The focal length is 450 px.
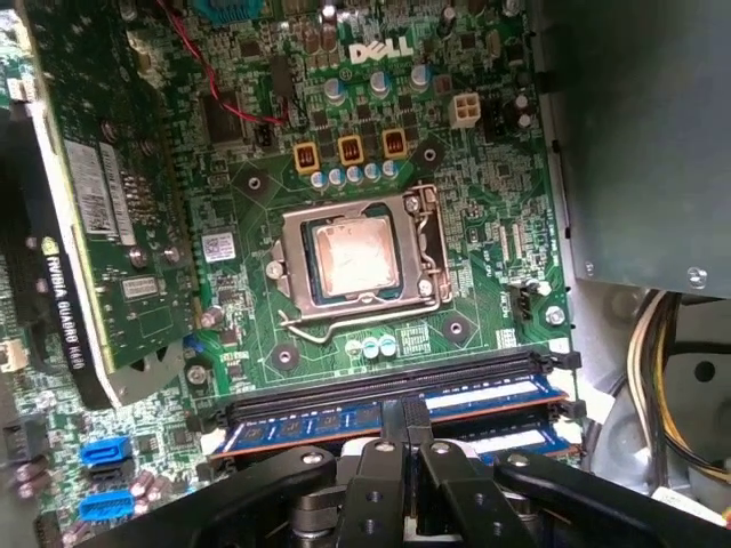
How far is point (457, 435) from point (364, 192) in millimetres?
106

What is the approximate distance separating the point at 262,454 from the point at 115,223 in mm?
98

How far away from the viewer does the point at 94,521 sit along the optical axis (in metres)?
0.195

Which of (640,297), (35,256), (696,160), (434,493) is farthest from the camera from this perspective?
(640,297)

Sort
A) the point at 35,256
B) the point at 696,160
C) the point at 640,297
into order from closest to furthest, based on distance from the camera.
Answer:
the point at 696,160 → the point at 35,256 → the point at 640,297

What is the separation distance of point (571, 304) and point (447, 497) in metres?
0.140

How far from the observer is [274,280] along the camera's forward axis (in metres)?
0.193

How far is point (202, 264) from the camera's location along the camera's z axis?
19.3 centimetres

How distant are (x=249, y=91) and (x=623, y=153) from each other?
0.146 meters

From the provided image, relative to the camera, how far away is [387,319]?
0.638 feet

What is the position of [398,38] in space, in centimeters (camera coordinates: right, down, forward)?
(1.3, -10.1, 18.7)

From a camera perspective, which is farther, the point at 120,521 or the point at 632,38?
the point at 120,521

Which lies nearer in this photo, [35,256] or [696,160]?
[696,160]

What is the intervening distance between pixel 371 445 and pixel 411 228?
95 mm

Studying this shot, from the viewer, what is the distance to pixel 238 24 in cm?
18.6

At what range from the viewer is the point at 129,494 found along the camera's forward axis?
193mm

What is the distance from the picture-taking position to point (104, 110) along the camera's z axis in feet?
0.463

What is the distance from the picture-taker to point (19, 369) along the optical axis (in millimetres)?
193

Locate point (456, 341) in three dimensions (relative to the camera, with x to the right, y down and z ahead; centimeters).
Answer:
(3.9, 2.7, 19.5)

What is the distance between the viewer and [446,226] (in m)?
0.193

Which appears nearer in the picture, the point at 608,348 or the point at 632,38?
the point at 632,38

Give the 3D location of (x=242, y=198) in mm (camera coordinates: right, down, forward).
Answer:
(-52, -34, 191)

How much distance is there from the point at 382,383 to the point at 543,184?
0.358 ft
